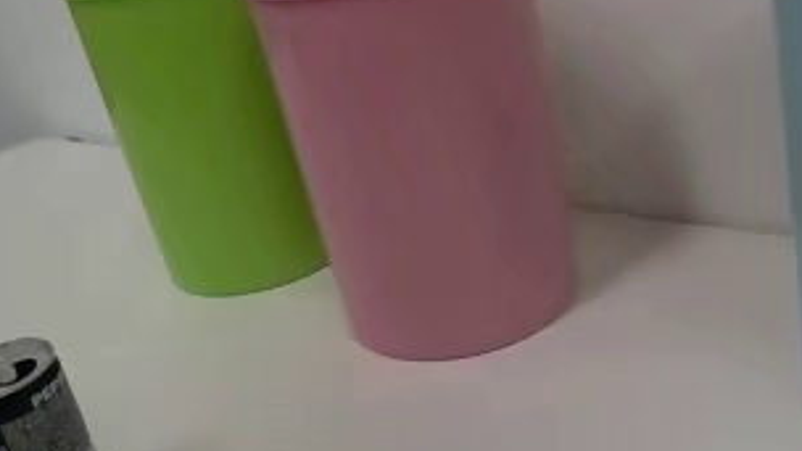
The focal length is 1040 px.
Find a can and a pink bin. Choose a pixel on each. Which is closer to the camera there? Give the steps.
Can: pixel (19, 420), depth ≈ 45.5 cm
Pink bin: pixel (415, 98), depth ≈ 53.7 cm
Comparison: 45.5 < 53.7
Closer: can
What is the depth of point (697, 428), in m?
0.50
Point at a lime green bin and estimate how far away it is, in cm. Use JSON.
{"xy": [178, 64], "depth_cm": 66.3}
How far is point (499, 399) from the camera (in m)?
0.56
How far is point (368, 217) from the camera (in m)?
0.58
